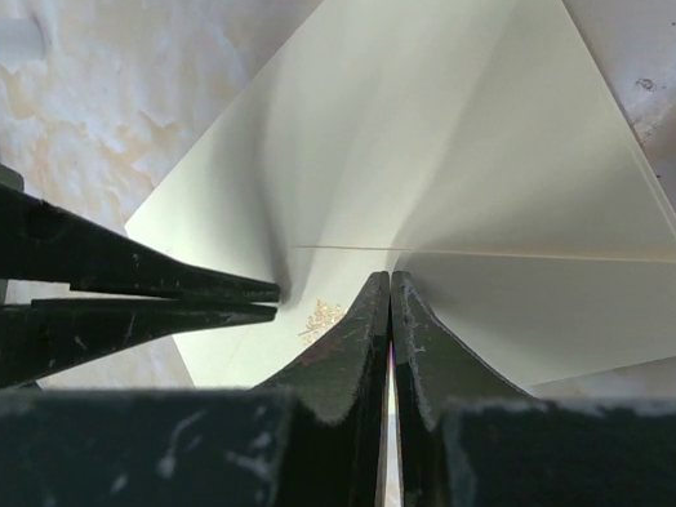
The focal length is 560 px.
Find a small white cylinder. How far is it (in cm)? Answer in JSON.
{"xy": [12, 40], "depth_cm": 25.4}
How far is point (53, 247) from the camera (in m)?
0.121
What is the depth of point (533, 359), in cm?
13.3
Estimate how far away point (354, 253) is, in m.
0.162
